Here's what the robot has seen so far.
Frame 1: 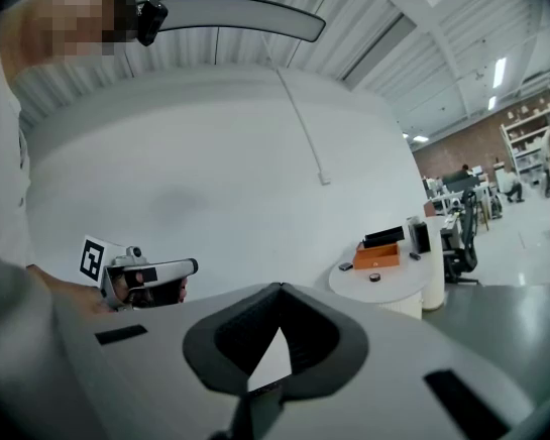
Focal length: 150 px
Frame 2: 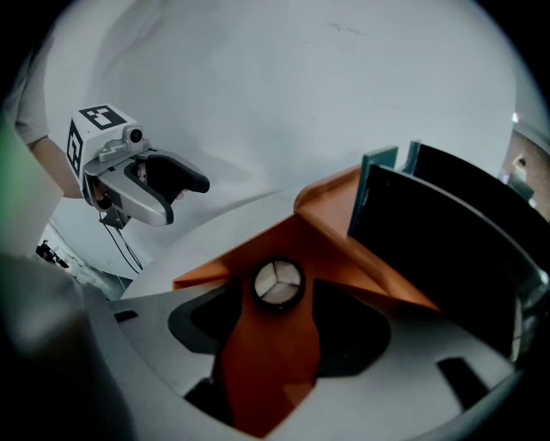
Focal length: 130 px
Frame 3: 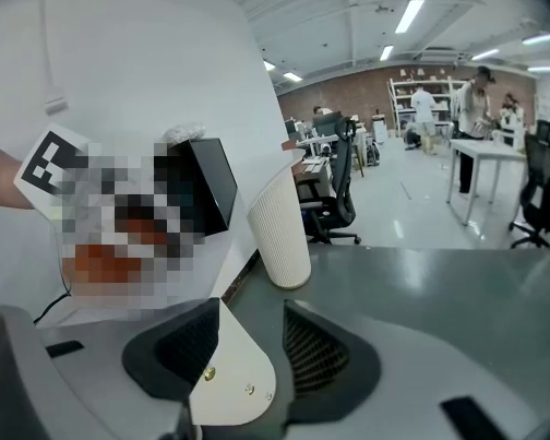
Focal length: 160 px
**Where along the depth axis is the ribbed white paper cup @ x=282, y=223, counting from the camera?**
78.1cm.

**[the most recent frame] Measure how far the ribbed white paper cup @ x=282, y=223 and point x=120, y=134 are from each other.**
80.7cm.

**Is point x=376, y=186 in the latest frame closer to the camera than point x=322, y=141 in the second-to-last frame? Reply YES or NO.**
NO.

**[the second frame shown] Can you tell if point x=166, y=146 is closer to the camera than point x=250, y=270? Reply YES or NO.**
NO.

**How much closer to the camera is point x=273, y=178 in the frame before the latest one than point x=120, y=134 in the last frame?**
15.3cm.

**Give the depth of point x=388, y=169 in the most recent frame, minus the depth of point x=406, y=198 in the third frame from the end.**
137.8cm.

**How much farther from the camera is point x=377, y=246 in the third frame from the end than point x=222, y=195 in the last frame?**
48.5cm.

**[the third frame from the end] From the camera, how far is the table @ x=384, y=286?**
50.7cm.

